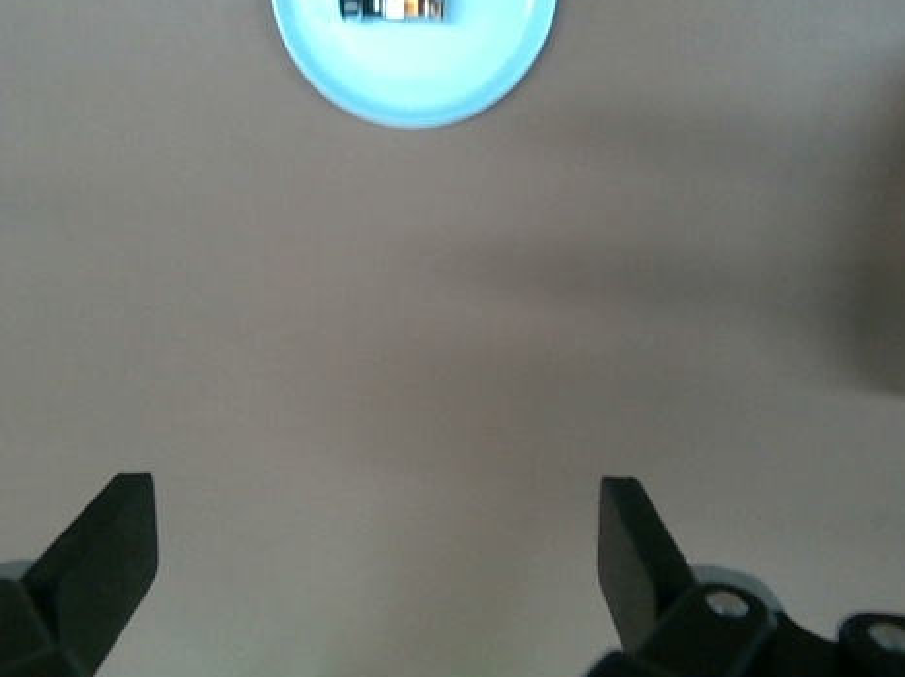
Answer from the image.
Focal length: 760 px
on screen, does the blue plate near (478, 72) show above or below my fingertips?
above
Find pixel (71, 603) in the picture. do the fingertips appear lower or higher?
higher
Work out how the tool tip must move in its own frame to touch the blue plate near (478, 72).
45 mm to the right, 140 mm up, 357 mm forward
